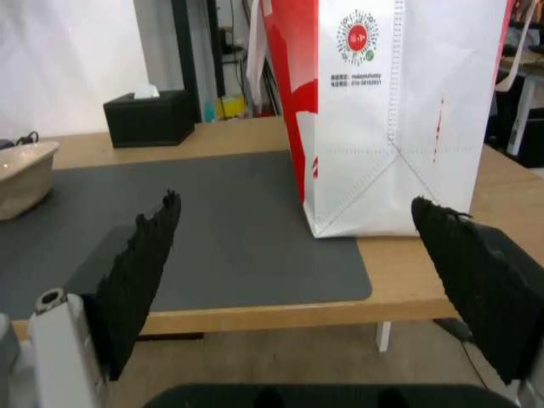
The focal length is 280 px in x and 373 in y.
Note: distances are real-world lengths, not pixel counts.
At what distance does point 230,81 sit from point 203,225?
1.646m

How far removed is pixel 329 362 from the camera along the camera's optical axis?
3.881ft

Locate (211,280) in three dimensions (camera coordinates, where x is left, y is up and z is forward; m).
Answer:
(0.083, -0.075, 0.368)

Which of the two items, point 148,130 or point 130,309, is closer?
point 130,309

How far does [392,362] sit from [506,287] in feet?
4.171

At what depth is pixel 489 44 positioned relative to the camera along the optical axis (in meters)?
0.308

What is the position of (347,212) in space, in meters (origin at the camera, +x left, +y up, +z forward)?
(-0.101, -0.007, 0.380)

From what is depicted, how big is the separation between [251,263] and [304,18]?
0.248m

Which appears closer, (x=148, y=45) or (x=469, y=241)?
(x=469, y=241)

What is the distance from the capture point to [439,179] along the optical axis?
1.169 feet

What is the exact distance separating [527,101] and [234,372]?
1.664 m

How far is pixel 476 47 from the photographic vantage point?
1.012ft

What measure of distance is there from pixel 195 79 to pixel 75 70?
383 millimetres

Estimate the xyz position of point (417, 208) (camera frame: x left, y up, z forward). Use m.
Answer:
(-0.063, -0.001, 0.120)

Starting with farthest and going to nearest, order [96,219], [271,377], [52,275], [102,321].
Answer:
[271,377] → [96,219] → [52,275] → [102,321]

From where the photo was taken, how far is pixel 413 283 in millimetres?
345

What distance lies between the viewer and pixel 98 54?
86.0cm

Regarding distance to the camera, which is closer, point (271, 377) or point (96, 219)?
point (96, 219)

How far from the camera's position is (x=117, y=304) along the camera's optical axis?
0.260ft

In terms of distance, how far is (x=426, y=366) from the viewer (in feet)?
3.766

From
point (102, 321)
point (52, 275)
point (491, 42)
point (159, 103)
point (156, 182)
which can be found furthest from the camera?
point (159, 103)

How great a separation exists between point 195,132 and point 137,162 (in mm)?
203

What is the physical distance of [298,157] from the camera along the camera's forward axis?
1.309 feet
